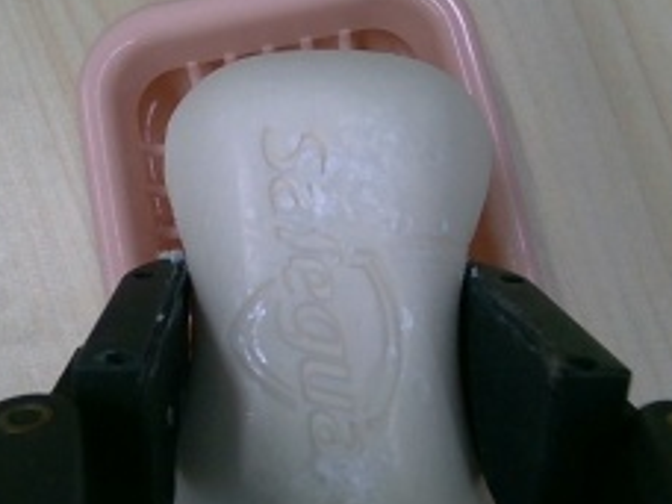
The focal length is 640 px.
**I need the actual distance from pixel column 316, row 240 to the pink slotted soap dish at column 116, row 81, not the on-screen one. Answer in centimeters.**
7.8 cm

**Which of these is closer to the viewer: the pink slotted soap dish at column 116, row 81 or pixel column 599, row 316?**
The pink slotted soap dish at column 116, row 81

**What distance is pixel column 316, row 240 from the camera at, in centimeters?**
7.4 cm

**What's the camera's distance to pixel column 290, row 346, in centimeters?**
7.6 cm

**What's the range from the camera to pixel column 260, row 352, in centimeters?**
7.6 cm

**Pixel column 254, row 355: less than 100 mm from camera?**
Yes

